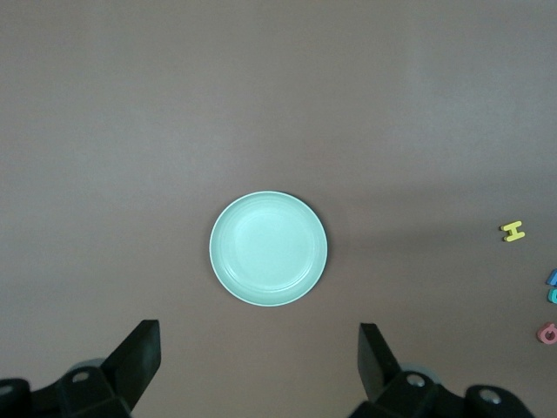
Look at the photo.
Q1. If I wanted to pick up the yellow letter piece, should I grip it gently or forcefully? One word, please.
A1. Gently

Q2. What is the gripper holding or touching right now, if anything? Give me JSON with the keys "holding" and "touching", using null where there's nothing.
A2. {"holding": null, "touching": null}

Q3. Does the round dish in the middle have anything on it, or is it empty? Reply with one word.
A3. Empty

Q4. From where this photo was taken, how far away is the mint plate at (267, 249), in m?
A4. Measured from the camera, the mint plate at (267, 249) is 0.592 m away.

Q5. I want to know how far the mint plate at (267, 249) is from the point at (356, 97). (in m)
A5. Measured in 3D, the distance from the mint plate at (267, 249) to the point at (356, 97) is 0.300 m.

